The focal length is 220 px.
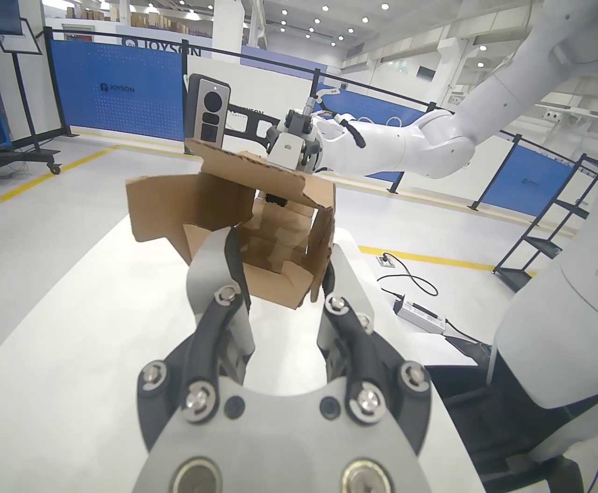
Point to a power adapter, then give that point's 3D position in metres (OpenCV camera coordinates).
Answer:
(419,316), at (0.744, 0.370, 1.224)

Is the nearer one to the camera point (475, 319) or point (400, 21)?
point (475, 319)

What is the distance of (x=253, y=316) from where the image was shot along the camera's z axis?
36.5cm

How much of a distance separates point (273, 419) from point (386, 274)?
1723 mm

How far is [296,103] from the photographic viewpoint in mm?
2586

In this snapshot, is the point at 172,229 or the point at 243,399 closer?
the point at 243,399

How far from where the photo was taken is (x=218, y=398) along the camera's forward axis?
0.193 ft

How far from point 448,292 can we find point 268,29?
6.536 meters

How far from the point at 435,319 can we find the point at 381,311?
105.4 cm

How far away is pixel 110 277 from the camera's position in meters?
0.359

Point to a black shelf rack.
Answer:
[551, 233]

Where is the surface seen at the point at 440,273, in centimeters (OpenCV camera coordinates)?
(124.0, 18.7, 175.3)

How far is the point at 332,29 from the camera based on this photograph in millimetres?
4872

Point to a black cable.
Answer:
(410, 275)

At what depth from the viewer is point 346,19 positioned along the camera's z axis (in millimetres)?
4564

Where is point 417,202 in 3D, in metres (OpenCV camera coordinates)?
(1.849, -0.677, 3.094)

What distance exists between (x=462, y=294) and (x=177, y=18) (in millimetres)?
5970

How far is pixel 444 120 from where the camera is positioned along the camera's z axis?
0.414 metres

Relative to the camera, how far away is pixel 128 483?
0.585 ft

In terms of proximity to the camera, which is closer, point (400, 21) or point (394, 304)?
point (394, 304)
